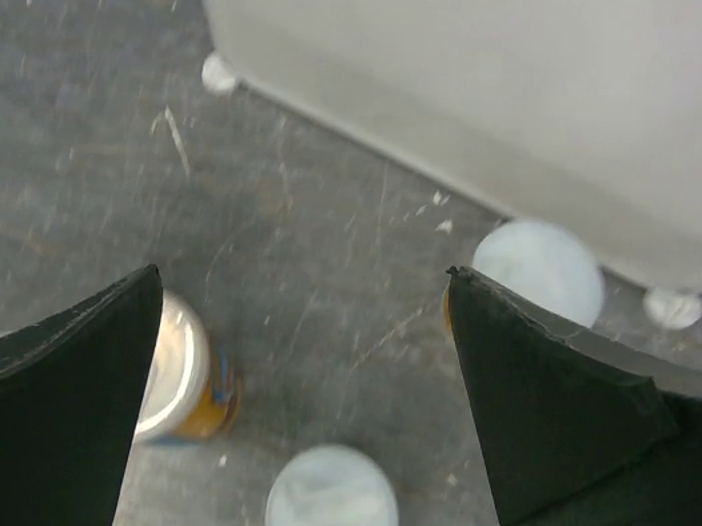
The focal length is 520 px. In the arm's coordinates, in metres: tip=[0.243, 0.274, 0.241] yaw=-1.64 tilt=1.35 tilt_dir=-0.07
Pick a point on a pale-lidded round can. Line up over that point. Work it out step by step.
Pale-lidded round can: at (192, 395)
Spot straight below the gripper: (310, 399)
Gap right in the picture ≈ -0.049 m
Gap up in the picture ≈ -0.017 m
Picture right, in the arm's axes = (cos(yaw), sin(yaw)) = (cos(-1.64), sin(-1.64)) = (-0.069, -0.998)
Picture up, in the arm's axes = (-sin(yaw), cos(yaw)) = (0.998, -0.069)
Move = gap right × picture right + gap up × picture up = -0.049 × (-0.069, -0.998) + (-0.017) × (0.998, -0.069) = (-0.014, 0.050) m
New position = tip + move = (0.243, 0.274) + (-0.014, 0.050) = (0.229, 0.324) m
Length of the move = √((-0.014)² + 0.050²) = 0.052 m
Lined up already (within 0.02 m)? 0.052 ≥ 0.02, so no
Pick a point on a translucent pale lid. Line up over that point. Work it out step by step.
Translucent pale lid: at (331, 495)
Spot straight below the gripper: (310, 399)
Gap right in the picture ≈ 0.012 m
Gap up in the picture ≈ -0.057 m
Picture right, in the arm's axes = (cos(yaw), sin(yaw)) = (cos(-1.64), sin(-1.64)) = (-0.069, -0.998)
Picture up, in the arm's axes = (-sin(yaw), cos(yaw)) = (0.998, -0.069)
Move = gap right × picture right + gap up × picture up = 0.012 × (-0.069, -0.998) + (-0.057) × (0.998, -0.069) = (-0.058, -0.008) m
New position = tip + move = (0.243, 0.274) + (-0.058, -0.008) = (0.185, 0.266) m
Length of the move = √((-0.058)² + (-0.008)²) = 0.059 m
Lined up already (within 0.02 m)? 0.059 ≥ 0.02, so no
